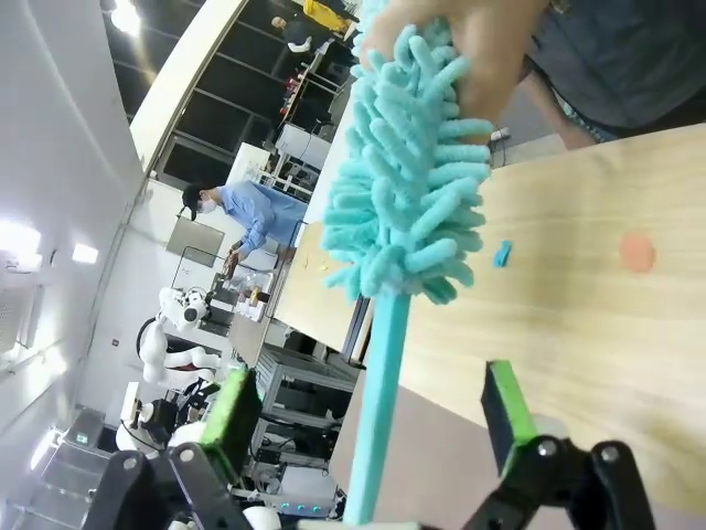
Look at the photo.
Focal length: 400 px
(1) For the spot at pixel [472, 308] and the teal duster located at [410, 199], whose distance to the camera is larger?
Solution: spot at pixel [472, 308]
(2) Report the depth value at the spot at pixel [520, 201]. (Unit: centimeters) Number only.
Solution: 27.3
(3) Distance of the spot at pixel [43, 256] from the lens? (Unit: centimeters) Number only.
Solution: 284.6
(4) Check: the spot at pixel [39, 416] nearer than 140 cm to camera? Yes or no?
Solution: No.
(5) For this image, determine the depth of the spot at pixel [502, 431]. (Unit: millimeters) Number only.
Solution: 108
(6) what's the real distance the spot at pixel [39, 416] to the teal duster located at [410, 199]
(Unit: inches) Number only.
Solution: 202.9
